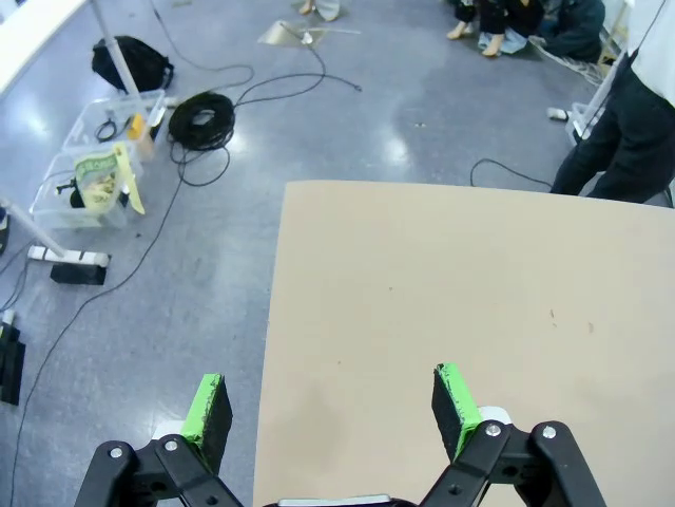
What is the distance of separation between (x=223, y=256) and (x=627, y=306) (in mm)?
1342

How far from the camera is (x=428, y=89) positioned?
1819mm

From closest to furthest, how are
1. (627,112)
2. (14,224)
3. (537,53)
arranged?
1. (627,112)
2. (14,224)
3. (537,53)

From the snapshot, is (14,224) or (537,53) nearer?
(14,224)

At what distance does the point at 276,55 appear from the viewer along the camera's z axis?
6.599 feet

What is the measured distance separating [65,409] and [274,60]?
205.5 cm

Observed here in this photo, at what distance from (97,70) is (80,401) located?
162.3cm

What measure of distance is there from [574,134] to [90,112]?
2.592 m

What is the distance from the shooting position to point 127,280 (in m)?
1.436

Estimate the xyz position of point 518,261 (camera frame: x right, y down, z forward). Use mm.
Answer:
(233, 0, 434)

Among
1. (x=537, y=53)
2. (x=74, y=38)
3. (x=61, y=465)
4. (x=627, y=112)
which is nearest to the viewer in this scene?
(x=627, y=112)

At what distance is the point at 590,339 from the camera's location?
0.384 m

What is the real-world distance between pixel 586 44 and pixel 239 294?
8.640 feet

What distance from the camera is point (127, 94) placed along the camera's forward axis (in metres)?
1.896

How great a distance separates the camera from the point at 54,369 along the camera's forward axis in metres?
1.278

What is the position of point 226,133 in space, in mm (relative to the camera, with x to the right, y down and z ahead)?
(-495, -612, 1718)

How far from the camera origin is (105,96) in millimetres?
2010

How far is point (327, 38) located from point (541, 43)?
149.1 cm

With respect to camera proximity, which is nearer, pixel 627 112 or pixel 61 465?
pixel 627 112

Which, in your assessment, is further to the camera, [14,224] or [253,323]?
[14,224]

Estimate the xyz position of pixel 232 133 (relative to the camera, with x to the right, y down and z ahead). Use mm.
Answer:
(-466, -614, 1728)

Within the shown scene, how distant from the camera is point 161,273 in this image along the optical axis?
144.2cm

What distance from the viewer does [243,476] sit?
3.596ft
